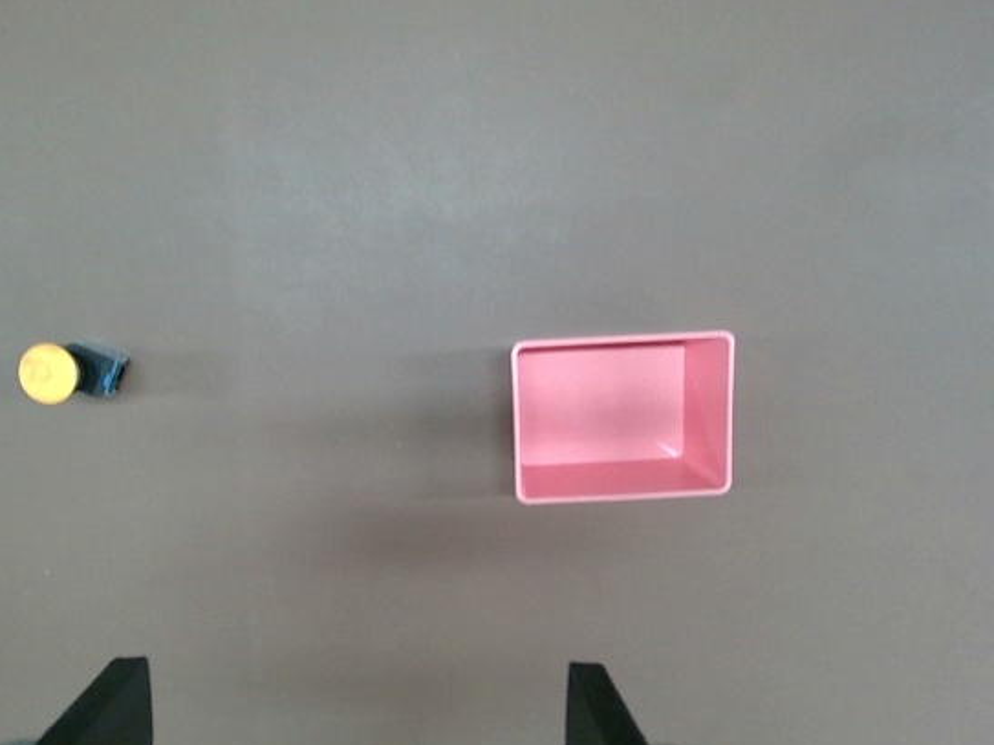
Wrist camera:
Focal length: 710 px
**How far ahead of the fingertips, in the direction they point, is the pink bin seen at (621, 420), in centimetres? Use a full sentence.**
The approach depth from the fingertips to the pink bin seen at (621, 420) is about 37.5 cm.

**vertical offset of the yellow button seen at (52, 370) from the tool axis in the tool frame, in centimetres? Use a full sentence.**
In the end effector's frame, the vertical correction needed to align with the yellow button seen at (52, 370) is 5.8 cm up.

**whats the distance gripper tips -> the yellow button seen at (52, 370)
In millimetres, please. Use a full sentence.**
The yellow button seen at (52, 370) is located 385 mm from the end effector's fingertips.

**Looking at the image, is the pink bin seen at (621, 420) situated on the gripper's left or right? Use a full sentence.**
To center on the pink bin seen at (621, 420), the arm must translate right.

